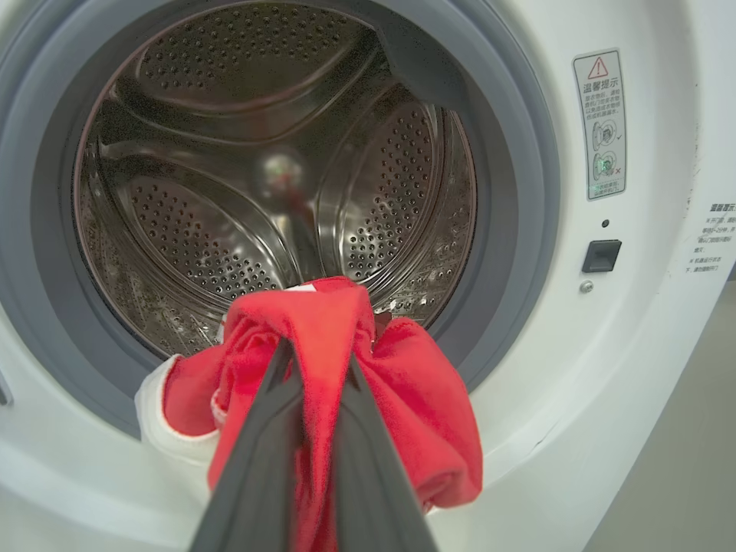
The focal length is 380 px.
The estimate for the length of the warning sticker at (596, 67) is 0.08 m.
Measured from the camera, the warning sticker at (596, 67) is 0.19 m away.
